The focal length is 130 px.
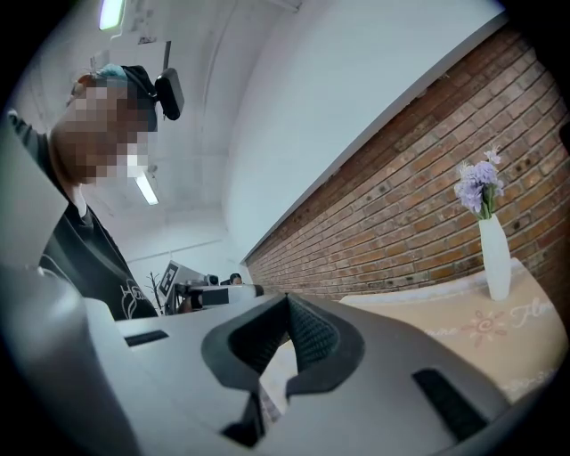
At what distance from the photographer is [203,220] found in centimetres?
325.7

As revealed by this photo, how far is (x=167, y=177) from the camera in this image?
2.06 m

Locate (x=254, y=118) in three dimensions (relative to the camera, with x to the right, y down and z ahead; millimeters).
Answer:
(-345, -1155, 1187)

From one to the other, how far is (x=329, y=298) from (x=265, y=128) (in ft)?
5.20

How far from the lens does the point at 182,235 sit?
287.5cm

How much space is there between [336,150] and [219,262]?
10.825ft

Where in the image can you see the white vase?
(496, 259)

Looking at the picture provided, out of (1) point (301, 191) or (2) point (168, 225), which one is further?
(2) point (168, 225)

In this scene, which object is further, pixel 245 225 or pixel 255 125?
pixel 245 225

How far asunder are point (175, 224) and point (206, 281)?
12.529 ft

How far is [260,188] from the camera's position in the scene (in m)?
1.35

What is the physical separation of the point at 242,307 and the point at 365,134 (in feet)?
2.40

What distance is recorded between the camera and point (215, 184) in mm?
2814

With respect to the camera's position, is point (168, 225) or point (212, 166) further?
point (168, 225)

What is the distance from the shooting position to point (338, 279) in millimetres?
911

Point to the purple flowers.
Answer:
[480,188]

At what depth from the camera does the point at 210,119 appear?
149.2 centimetres

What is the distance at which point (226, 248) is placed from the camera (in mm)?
3208

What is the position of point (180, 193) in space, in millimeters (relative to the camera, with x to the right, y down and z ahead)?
(-2449, -771, 2584)
